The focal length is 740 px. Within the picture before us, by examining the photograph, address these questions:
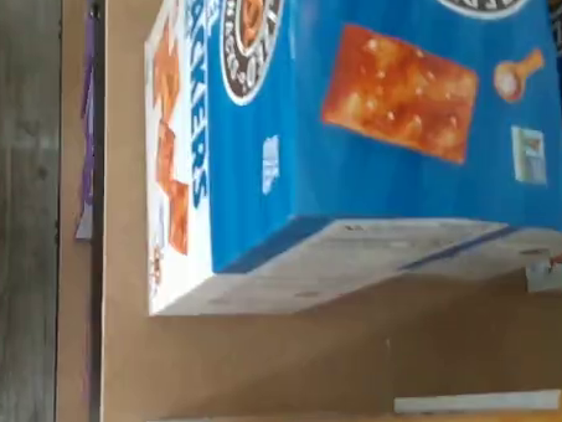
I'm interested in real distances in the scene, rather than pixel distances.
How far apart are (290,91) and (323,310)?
0.737 ft

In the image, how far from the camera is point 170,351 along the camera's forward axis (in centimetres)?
34.9

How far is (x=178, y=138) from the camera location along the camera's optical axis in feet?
0.94

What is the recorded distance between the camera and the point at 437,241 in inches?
7.70

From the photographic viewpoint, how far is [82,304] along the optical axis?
0.98m

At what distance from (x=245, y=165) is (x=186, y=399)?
7.03 inches

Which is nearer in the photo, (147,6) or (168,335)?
(168,335)

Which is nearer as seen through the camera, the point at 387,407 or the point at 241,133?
the point at 241,133

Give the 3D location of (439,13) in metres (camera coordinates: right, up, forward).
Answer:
(0.037, 0.046, 0.176)

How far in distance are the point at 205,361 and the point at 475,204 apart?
0.705 ft

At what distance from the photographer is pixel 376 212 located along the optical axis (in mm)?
161

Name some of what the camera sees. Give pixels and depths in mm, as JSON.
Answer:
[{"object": "blue-topped carton", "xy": [391, 81], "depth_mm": 168}]

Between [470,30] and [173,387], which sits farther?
[173,387]

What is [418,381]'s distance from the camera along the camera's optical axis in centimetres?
38.6

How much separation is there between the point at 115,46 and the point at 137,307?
5.30 inches

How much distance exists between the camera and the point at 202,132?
0.25m

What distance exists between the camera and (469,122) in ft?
0.56

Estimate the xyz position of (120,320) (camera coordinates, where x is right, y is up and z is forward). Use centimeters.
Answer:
(-7.5, -5.1, 34.7)
